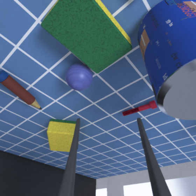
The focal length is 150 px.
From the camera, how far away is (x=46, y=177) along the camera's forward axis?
0.580 m

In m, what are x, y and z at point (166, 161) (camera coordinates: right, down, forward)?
(0.250, 0.232, 0.543)

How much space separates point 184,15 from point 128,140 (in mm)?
348

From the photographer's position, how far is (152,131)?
37.6 cm

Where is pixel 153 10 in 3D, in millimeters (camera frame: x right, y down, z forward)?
(59, -93, 158)

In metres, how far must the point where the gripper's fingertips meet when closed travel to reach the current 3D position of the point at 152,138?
0.315

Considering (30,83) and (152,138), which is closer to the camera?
(30,83)

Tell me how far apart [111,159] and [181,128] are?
0.278 m

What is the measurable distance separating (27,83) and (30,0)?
0.440 ft

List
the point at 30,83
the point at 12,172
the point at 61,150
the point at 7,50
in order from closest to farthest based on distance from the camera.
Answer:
the point at 7,50, the point at 30,83, the point at 61,150, the point at 12,172

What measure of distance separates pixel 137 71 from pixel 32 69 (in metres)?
0.166

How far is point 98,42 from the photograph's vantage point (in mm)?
171

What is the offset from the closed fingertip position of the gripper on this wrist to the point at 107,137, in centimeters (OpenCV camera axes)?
(1.6, 8.8, 26.6)

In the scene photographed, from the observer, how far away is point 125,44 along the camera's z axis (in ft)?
0.565

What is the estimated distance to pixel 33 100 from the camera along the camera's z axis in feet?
0.901

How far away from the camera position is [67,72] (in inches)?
8.19

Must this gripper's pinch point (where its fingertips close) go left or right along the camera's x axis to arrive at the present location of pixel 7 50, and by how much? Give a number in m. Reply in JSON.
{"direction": "left", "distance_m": 0.138}

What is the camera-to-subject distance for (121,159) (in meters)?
0.537

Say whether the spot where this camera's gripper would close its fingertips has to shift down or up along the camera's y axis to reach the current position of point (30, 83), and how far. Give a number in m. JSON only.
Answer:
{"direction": "up", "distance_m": 0.045}

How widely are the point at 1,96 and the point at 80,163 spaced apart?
0.410m

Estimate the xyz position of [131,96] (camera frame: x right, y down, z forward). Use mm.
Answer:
(62, -4, 278)

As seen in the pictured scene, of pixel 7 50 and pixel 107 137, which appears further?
pixel 107 137

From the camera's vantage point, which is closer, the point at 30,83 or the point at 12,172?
the point at 30,83

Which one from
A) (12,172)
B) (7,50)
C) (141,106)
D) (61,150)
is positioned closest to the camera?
(7,50)

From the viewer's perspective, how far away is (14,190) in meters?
0.484

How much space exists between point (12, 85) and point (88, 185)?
65.9cm

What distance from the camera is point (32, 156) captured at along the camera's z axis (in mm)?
534
